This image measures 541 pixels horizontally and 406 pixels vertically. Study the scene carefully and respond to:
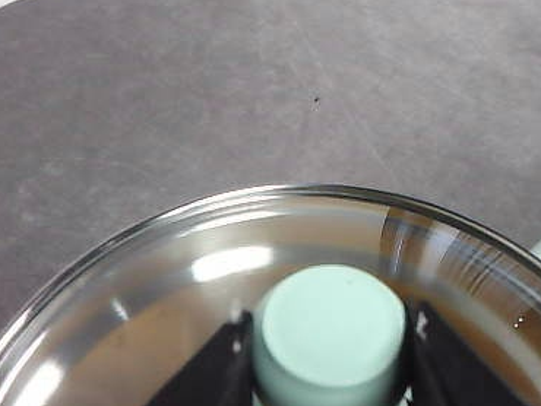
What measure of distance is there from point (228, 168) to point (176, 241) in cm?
25.3

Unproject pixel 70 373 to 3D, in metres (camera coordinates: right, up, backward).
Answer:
(-0.050, -0.042, -0.175)

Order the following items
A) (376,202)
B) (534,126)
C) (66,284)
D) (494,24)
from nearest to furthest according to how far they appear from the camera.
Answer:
(66,284)
(376,202)
(534,126)
(494,24)

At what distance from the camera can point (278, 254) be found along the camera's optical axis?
7.74 inches

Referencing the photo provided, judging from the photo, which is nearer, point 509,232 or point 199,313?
point 199,313

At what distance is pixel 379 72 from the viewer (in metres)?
0.530

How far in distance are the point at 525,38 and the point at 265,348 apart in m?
0.543

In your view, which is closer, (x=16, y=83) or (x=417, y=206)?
(x=417, y=206)

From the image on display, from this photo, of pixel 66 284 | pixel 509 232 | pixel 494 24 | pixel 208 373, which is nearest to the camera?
pixel 208 373

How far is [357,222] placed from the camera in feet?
0.654

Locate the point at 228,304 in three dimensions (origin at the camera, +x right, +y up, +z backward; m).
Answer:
(-0.012, -0.029, -0.192)

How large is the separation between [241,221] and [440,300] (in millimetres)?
62

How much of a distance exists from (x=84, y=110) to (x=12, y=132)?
0.160 ft

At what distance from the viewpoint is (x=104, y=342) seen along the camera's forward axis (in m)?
0.181

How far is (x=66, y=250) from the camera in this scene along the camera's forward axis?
0.389 metres

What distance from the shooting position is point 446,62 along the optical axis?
54.3cm

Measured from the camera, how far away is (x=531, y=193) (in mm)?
429

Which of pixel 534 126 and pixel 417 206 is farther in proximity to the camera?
pixel 534 126

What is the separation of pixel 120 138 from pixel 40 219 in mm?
84

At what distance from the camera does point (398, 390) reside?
0.384 ft

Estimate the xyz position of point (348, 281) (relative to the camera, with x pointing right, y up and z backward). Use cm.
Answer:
(1.5, -1.5, -12.6)

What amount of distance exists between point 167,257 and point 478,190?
11.52 inches

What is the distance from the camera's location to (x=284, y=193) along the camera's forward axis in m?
0.201
